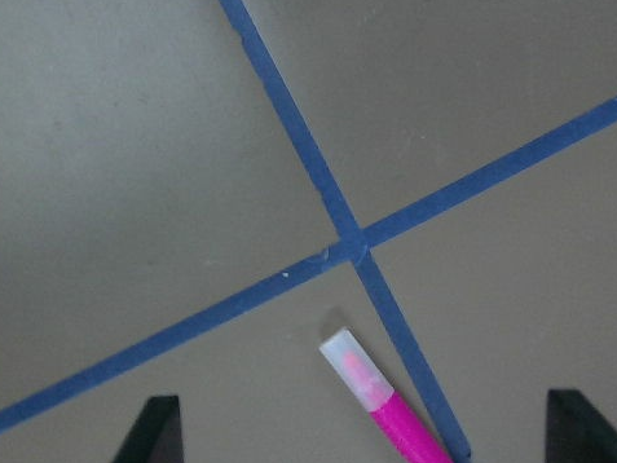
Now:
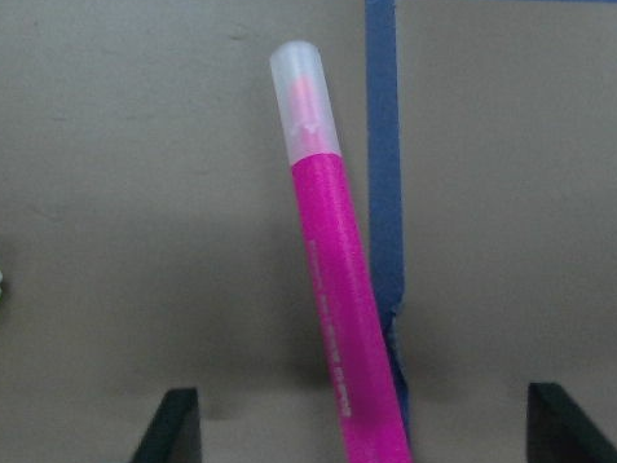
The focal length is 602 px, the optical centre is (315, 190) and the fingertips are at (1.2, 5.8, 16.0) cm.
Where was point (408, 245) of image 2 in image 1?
[460, 418]
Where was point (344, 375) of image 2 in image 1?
out of view
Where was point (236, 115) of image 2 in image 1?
[318, 391]
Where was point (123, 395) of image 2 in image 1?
out of view
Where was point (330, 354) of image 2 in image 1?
out of view
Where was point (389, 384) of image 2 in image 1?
out of view
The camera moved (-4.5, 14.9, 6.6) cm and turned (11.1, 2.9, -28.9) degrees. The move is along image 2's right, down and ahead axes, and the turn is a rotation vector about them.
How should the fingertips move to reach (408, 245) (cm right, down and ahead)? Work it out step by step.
In image 1: (460, 418)
Lens distortion: small
Corrected for the turn = (460, 418) rotated by (-11.1, -2.9, 28.9) degrees = (272, 598)
Shift in y = 598 − 245 = 353 px
Pixels from centre = 598 − 190 = 408 px
Depth = (focal length × move down − pixels from centre × move ahead) / shift = (602 × 14.9 − 408 × 6.6) / 353 = (8969.8 − 2692.8) / 353 = 6277 / 353 = 17.8 cm
Right of the camera = (x − centre x) × depth / focal length = (408 − 315) × 17.8 / 602 = 2.7 cm
Down from the camera = (y − centre y) × depth / focal length = (245 − 190) × 17.8 / 602 = 1.6 cm
From the fingertips = (right, down, depth) − fingertips = (2.7, 1.6, 17.8) − (1.2, 5.8, 16.0) = (1.5, -4.2, 1.8) cm
Between the fingers? no
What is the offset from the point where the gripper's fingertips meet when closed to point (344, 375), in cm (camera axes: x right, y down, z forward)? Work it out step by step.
In image 1: out of view, so can't triangulate
Depth ≈ 15.6 cm
Right of the camera = (x − centre x) × depth / focal length = (344 − 315) × 15.6 / 602 = 0.8 cm
Down from the camera = (y − centre y) × depth / focal length = (375 − 190) × 15.6 / 602 = 4.8 cm
From the fingertips = (right, down, depth) − fingertips = (0.8, 4.8, 15.6) − (1.2, 5.8, 16.0) = (-0.4, -1.0, -0.4) cm
Between the fingers? maybe
